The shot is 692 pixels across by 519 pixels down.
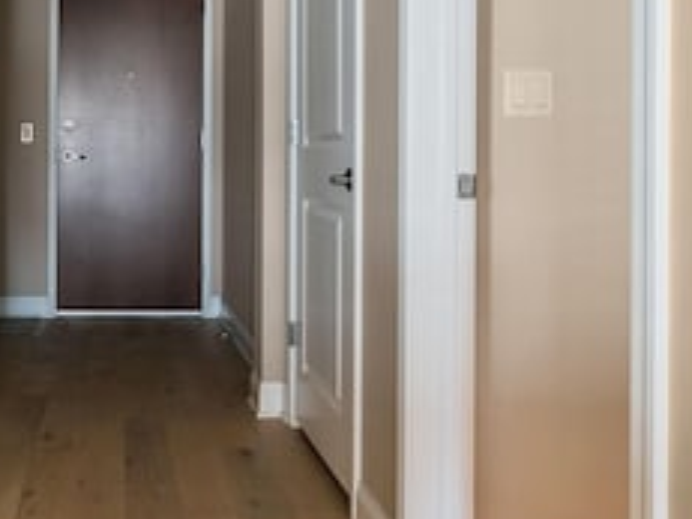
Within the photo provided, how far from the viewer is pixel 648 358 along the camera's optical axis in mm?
1214

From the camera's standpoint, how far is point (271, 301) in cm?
365

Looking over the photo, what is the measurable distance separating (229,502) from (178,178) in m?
3.24

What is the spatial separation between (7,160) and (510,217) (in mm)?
4000

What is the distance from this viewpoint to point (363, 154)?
8.24 feet

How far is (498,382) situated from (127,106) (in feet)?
12.6

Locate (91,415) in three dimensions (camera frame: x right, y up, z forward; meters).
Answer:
(-0.95, -0.58, 3.52)

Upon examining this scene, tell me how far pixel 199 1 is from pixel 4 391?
2.79m

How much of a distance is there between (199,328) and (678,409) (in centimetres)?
439

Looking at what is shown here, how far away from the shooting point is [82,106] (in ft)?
18.1

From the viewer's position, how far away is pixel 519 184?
2253 mm

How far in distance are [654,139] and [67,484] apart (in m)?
2.12

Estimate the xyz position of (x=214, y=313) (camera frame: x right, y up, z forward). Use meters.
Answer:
(-0.81, -0.32, 5.79)

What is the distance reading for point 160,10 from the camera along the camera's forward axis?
555 centimetres

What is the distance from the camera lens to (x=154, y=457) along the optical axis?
3078 mm

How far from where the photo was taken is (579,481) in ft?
7.74

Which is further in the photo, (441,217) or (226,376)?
(226,376)

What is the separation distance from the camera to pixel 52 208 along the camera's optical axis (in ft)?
18.2

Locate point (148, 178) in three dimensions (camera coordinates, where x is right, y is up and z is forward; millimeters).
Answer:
(-1192, 483, 5633)
